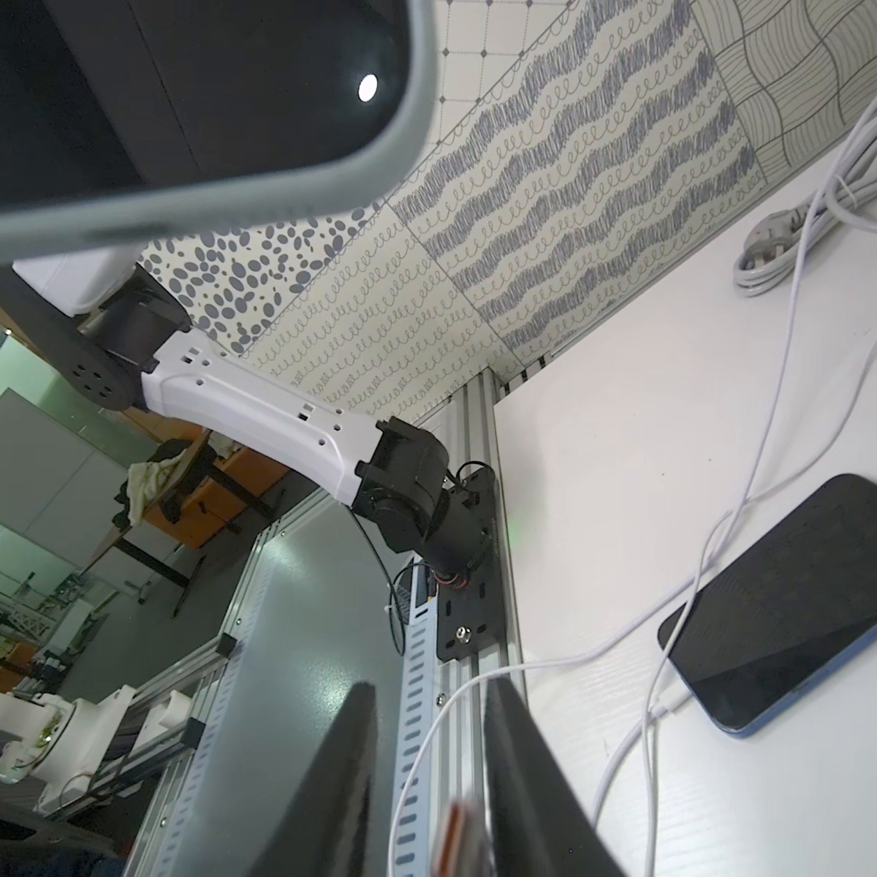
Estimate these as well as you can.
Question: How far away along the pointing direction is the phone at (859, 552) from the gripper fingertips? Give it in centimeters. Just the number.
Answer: 14.5

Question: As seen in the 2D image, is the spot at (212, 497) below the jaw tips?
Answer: no

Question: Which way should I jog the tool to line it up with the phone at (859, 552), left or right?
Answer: right

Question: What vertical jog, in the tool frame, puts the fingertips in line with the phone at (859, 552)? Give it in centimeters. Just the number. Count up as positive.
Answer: -8.4

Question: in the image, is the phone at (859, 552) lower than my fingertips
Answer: no

